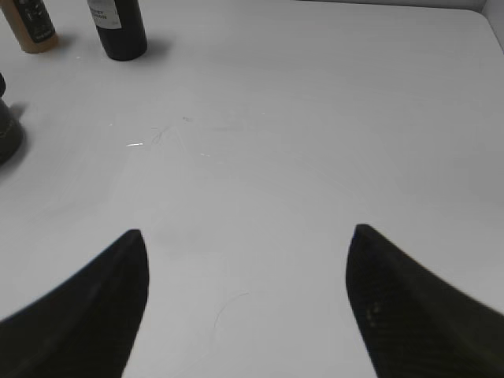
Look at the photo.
### Robot, how far are your fingertips from the black mug? A rough figure will do. Tell me briefly.
Roughly 15 inches.

